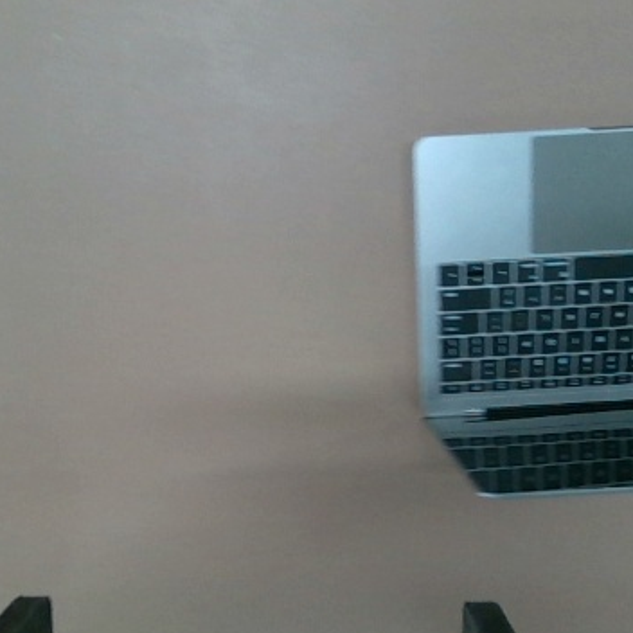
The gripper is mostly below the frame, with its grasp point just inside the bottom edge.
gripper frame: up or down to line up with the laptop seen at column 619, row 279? Move up.
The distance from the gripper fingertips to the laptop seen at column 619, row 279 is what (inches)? Close to 17.7 inches.
